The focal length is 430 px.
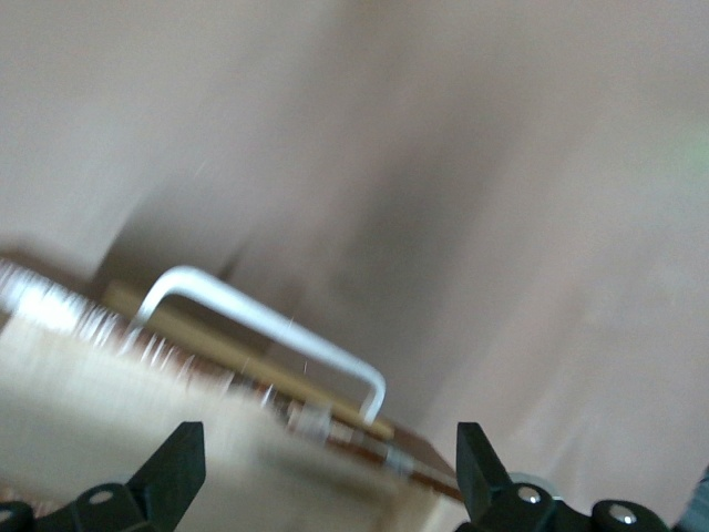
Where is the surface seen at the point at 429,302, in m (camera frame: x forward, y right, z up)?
(0.466, 0.077, -0.034)

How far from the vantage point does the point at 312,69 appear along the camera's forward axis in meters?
0.40

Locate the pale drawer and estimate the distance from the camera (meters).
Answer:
(121, 422), 0.264 meters

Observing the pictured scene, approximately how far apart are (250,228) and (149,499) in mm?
312

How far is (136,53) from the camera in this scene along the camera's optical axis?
1.190 ft

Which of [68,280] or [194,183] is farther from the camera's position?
[194,183]

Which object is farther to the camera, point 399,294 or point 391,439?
point 399,294

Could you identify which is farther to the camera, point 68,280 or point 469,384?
point 469,384

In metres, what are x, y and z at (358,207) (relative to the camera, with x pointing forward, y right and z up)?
(0.433, 0.000, 0.063)

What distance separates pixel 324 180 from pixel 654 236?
0.43 metres

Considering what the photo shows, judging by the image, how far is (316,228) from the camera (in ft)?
1.39

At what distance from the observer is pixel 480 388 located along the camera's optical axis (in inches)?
19.54

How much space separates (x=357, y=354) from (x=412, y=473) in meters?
0.18

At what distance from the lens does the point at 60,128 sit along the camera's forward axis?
35.4cm

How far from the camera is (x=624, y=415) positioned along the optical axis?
56.1 cm

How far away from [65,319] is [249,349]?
0.20 m

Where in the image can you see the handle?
(276, 328)

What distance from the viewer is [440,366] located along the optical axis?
0.48m

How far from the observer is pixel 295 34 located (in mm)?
395
